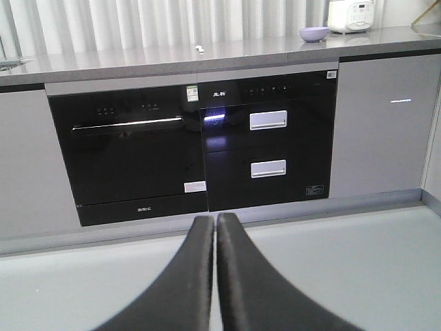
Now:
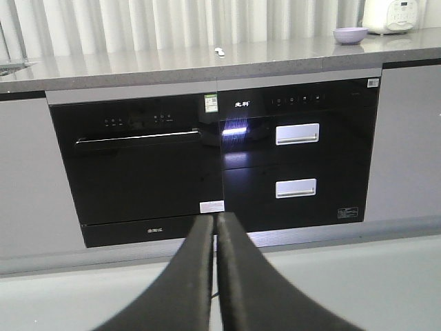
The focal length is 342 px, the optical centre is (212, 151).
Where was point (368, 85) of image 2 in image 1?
[328, 77]
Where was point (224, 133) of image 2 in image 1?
[205, 120]
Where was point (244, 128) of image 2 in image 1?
[222, 115]
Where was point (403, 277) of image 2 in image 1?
[362, 243]
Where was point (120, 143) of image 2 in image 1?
[112, 130]
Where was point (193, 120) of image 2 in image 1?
[176, 108]
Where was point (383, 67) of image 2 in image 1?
[339, 60]
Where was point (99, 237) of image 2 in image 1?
[93, 216]
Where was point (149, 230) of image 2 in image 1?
[139, 209]
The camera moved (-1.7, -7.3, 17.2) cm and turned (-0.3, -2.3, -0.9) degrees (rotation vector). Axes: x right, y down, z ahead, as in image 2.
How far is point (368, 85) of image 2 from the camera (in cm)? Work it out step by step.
Same point in image 1: (328, 77)
Lens distortion: small
Without the rotation = (328, 77) rotated by (0.3, 2.3, 0.9) degrees = (345, 76)
Shift in x = 345 - 368 = -23 px
Pixels from centre = 345 - 212 = 133 px
Depth = (focal length * move right - pixels from centre * move ahead) / shift = (342 * (-1.7) - 133 * 17.2) / (-23) = (-581.4 - 2287.6) / (-23) = -2869 / (-23) = 124.7 cm
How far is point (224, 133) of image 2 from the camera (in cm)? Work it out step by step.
Same point in image 1: (205, 120)
Lens distortion: small
Without the rotation = (205, 120) rotated by (0.3, 2.3, 0.9) degrees = (219, 118)
Shift in y = 118 - 133 = -15 px
Pixels from centre = 118 - 151 = -33 px
Depth = (focal length * move down - pixels from centre * move ahead) / shift = (342 * (-7.3) - (-33) * 17.2) / (-15) = (-2496.6 - (-567.6)) / (-15) = -1929 / (-15) = 128.6 cm
